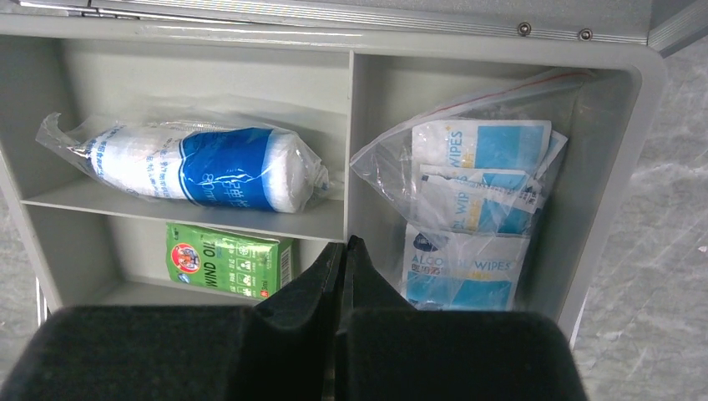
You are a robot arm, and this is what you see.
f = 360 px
Who's farther from the camera here, the spot at pixel <250, 205> or the spot at pixel <102, 243>?
1. the spot at pixel <250, 205> 2. the spot at pixel <102, 243>
2.
Is the separation between the spot at pixel <0, 249> and the camera under 13 centimetres?
1. No 2. Yes
1.
The spot at pixel <418, 158> to the spot at pixel <17, 65>, how far?
1. 7.8 centimetres 2. 16.6 centimetres
2.
Would the spot at pixel <261, 273> be more than 30 centimetres from the camera in this shot?
1. Yes 2. No
2.
Give me the direct distance from the spot at pixel <0, 249> to the spot at pixel <261, 273>.
1. 17.3 centimetres 2. 32.4 centimetres
2.
Depth estimate for the spot at pixel <419, 362>, please.
1. 3.0 centimetres 2. 6.1 centimetres
1.
The spot at pixel <418, 158> closer than 26 centimetres to the lens?
1. No 2. Yes
2.
